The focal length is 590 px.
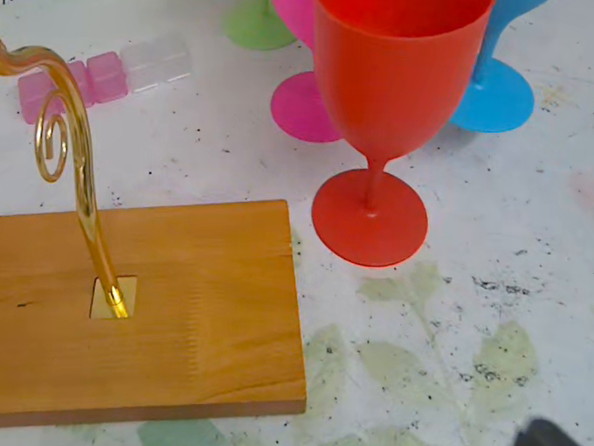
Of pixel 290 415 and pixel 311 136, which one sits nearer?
pixel 290 415

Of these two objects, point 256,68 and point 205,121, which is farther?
point 256,68

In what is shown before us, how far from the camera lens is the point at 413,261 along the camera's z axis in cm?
38.6

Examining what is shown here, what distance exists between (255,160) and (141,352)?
0.161m

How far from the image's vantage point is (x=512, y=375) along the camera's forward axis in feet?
1.143

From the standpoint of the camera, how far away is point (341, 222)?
1.312 ft

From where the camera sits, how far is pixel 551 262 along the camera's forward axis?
0.389m

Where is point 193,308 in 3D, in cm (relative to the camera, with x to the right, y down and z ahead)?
(-6.1, 4.3, 34.1)

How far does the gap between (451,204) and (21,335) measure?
0.919ft

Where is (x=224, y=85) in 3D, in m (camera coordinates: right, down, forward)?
(-0.063, -0.109, 0.478)

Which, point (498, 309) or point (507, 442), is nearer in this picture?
point (507, 442)

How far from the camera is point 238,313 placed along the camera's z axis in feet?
1.114

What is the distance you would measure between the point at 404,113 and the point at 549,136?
210 mm

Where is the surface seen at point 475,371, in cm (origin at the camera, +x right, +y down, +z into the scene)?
(9.4, 7.2, 34.8)

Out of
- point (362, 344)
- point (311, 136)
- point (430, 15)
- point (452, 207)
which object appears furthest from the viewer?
point (311, 136)

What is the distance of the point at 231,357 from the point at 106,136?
0.208 metres

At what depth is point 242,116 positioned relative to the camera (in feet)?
1.498

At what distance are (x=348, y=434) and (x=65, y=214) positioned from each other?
210mm

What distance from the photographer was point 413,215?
404 millimetres

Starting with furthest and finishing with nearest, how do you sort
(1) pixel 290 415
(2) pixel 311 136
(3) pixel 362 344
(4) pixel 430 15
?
(2) pixel 311 136, (3) pixel 362 344, (1) pixel 290 415, (4) pixel 430 15

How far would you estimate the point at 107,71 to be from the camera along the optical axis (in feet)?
1.493

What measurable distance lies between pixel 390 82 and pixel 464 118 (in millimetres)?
157

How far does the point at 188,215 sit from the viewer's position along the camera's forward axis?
1.237 feet
